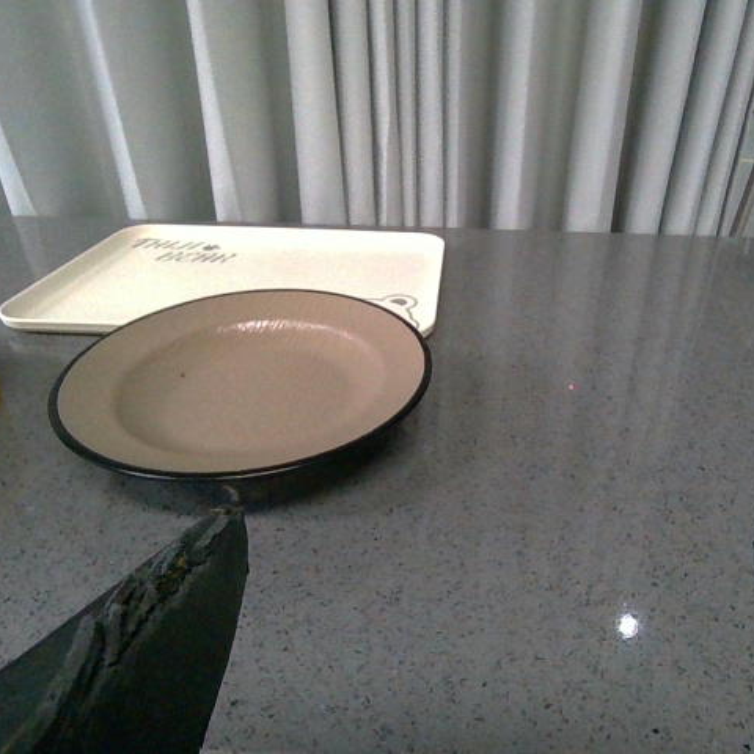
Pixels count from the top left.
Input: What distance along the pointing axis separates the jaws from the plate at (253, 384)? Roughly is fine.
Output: ~289mm.
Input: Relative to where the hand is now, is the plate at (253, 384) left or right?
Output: Left.
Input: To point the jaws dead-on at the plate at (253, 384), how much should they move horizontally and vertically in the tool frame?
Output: 133mm left and 141mm down.
